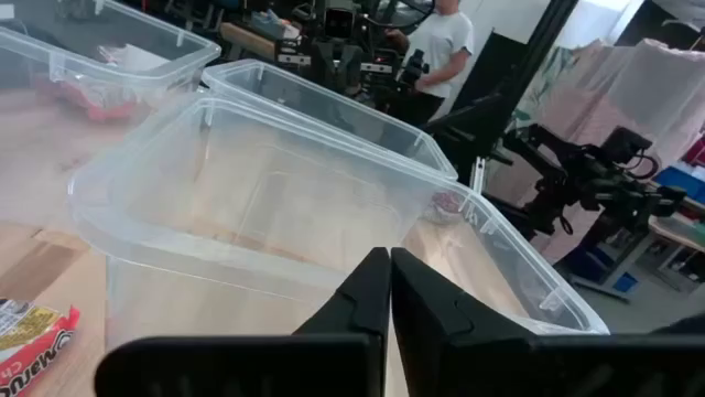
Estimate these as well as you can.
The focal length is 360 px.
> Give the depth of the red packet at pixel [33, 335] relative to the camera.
20.5 centimeters
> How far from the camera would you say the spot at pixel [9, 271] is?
23.5 centimeters
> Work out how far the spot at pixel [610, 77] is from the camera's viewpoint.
303.0 centimeters
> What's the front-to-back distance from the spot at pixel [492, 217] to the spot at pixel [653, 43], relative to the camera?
246.9 centimeters
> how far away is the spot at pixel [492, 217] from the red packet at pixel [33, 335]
31.9 centimeters
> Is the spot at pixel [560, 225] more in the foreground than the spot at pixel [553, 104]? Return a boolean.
True
